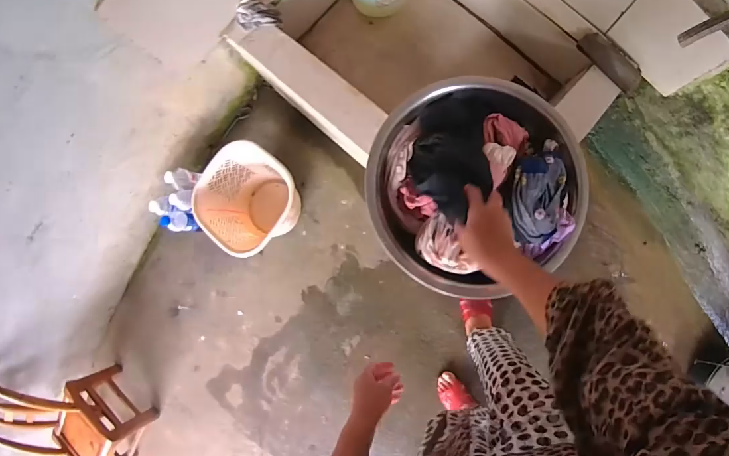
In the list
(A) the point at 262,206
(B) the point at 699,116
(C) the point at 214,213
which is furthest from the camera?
(A) the point at 262,206

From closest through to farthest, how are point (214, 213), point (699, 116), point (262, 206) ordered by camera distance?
point (699, 116) → point (214, 213) → point (262, 206)

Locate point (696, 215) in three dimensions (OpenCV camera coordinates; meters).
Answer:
(1.146, -0.027, 1.080)

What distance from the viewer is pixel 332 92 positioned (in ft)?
3.111

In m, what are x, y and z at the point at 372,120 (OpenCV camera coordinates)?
(0.015, -0.251, 0.934)

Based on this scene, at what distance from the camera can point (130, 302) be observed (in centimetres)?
146.1

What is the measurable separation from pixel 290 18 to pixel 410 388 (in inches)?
46.09

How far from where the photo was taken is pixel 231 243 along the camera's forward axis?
1.083m

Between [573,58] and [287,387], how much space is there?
1375 mm

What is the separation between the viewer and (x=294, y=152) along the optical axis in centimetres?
132.5

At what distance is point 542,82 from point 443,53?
308mm

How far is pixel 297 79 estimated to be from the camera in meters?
0.967

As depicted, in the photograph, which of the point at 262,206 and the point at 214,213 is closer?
the point at 214,213

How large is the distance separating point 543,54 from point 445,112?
1.605ft

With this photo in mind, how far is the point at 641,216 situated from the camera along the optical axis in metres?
1.156

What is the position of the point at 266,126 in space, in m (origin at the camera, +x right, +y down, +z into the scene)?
(-0.346, -0.342, 1.357)

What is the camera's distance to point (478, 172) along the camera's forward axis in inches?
26.00

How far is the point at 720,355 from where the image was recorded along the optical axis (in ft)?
3.467

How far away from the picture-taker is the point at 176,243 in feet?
4.573

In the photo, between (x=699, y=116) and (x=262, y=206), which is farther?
(x=262, y=206)

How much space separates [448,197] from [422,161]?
134 millimetres

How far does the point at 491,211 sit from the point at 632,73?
0.617 m
